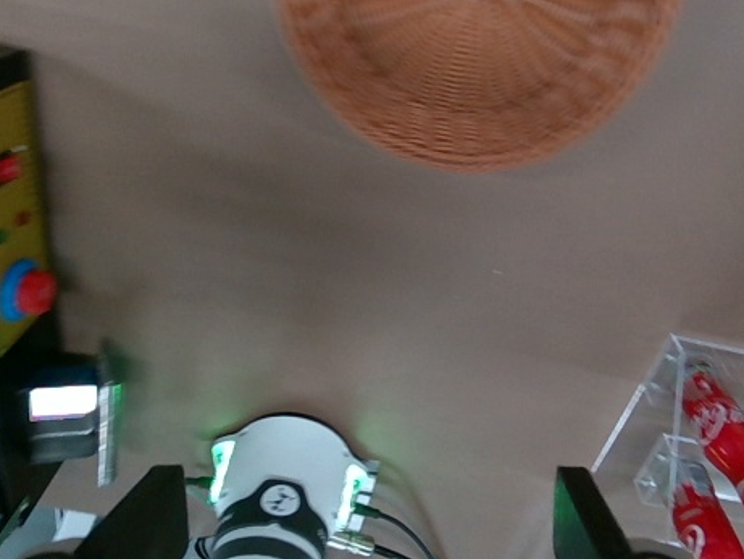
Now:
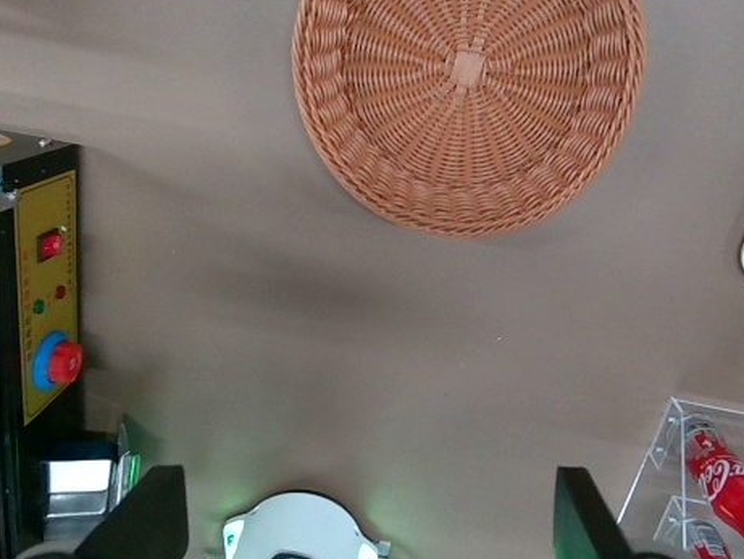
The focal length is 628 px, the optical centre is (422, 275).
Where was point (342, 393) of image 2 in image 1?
[332, 322]
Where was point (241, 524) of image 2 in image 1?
[230, 444]
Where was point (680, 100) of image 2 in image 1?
[718, 18]
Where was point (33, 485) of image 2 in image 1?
[14, 413]
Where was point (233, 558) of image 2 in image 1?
[223, 479]
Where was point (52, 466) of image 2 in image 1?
[32, 394]
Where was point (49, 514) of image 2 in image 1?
[35, 436]
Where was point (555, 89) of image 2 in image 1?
[578, 1]
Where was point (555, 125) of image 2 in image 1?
[575, 44]
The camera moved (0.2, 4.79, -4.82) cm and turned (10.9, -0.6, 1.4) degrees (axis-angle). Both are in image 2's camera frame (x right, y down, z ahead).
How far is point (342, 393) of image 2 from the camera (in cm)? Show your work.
Same point in image 1: (332, 322)
Lens distortion: small
Without the rotation = (332, 322) rotated by (-10.9, 0.6, -1.4) degrees = (339, 447)
Disparity in y = 447 - 393 = 54 px
Pixels from centre = 447 - 275 = 172 px
Depth = (focal length * move down - pixels from centre * move ahead) / disparity = (628 * 4.79 - 172 * (-4.82)) / 54 = (3008.12 - (-829.04)) / 54 = 3837.16 / 54 = 71.1 cm
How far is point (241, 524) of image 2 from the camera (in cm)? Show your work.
Same point in image 1: (230, 444)
Lens distortion: small
Without the rotation = (230, 444) rotated by (-10.9, 0.6, -1.4) degrees = (229, 585)
Disparity in y = 585 - 524 = 61 px
Pixels from centre = 585 - 275 = 310 px
Depth = (focal length * move down - pixels from centre * move ahead) / disparity = (628 * 4.79 - 310 * (-4.82)) / 61 = (3008.12 - (-1494.2)) / 61 = 4502.32 / 61 = 73.8 cm
